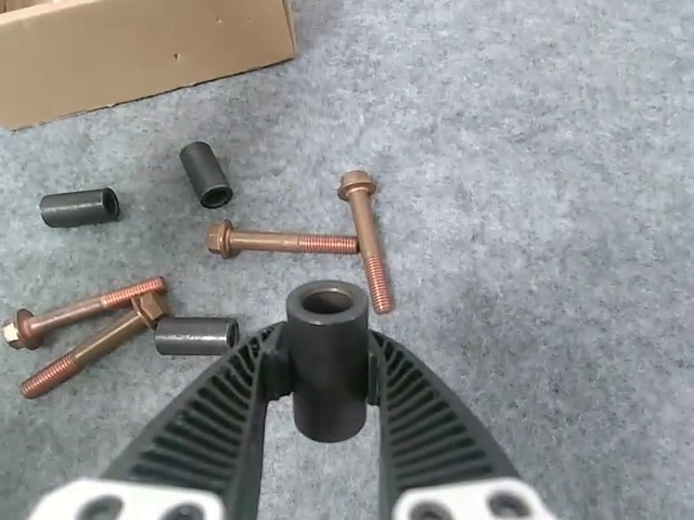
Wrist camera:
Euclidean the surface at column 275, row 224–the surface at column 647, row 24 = 0.26 metres
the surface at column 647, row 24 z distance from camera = 0.30 metres
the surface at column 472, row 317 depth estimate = 0.24 metres
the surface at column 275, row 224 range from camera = 0.26 metres
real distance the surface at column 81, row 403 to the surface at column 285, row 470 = 0.10 metres
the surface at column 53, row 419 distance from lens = 0.23 metres
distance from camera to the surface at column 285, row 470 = 0.21 metres
